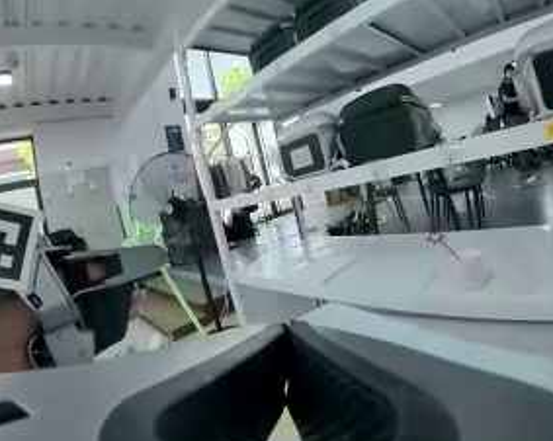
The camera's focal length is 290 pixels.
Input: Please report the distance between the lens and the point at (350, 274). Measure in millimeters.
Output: 1086mm
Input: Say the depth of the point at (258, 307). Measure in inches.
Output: 86.4in
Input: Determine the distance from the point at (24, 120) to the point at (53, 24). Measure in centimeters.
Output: 197.5cm
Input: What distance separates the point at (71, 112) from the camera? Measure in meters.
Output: 3.631m
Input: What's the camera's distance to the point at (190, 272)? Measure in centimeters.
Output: 366.2cm
